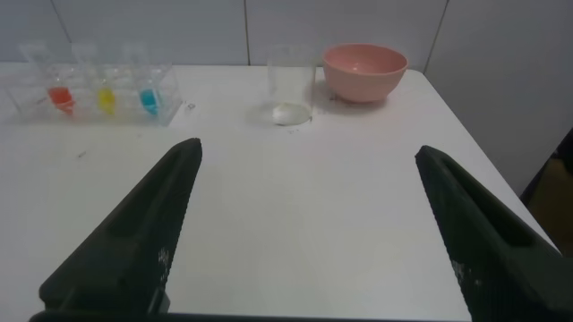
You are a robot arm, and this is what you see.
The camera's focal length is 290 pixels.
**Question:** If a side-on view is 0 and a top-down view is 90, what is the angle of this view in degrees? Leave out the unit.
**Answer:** 40

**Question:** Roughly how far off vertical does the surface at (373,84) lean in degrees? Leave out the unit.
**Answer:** 18

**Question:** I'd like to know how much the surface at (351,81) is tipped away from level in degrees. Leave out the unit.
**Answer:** 70

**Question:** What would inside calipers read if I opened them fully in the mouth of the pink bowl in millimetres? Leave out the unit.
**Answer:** 143

